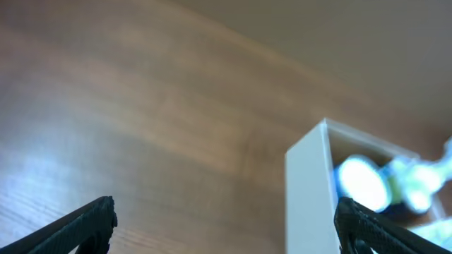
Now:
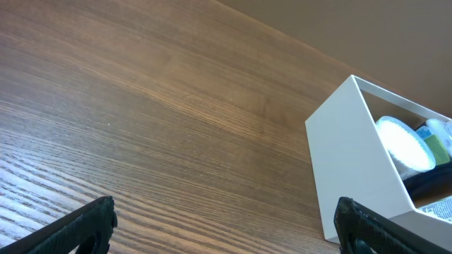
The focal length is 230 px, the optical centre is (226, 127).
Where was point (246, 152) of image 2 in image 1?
[227, 187]
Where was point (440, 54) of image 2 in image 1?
[430, 78]
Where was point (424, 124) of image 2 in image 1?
[389, 163]
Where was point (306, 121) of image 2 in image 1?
[286, 153]
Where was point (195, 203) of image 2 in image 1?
[178, 237]
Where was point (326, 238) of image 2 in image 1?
out of view
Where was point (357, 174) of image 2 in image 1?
[315, 216]
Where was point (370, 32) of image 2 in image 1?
[361, 56]
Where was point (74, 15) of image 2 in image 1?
[82, 61]
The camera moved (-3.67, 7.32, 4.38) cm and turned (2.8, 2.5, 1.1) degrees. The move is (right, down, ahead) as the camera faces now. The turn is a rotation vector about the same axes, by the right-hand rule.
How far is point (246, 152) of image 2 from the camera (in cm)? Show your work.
Same point in image 1: (227, 187)
Lens distortion: small
With the camera's turn undone = (227, 187) rotated by (-2.8, -2.5, -1.1) degrees = (218, 199)
Shift in y = 199 − 152 = 47 px
Pixels from centre = 199 − 127 = 72 px
Depth = (focal length × move down − pixels from centre × move ahead) ÷ shift = (230 × 7.32 − 72 × 4.38) ÷ 47 = (1683.6 − 315.36) ÷ 47 = 1368.24 ÷ 47 = 29.1 cm
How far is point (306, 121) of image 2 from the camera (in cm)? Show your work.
Same point in image 1: (286, 153)
Lens distortion: small
With the camera's turn undone = (286, 153) rotated by (-2.8, -2.5, -1.1) degrees = (276, 163)
Shift in y = 163 − 121 = 42 px
Pixels from centre = 163 − 127 = 36 px
Depth = (focal length × move down − pixels from centre × move ahead) ÷ shift = (230 × 7.32 − 36 × 4.38) ÷ 42 = (1683.6 − 157.68) ÷ 42 = 1525.92 ÷ 42 = 36.3 cm
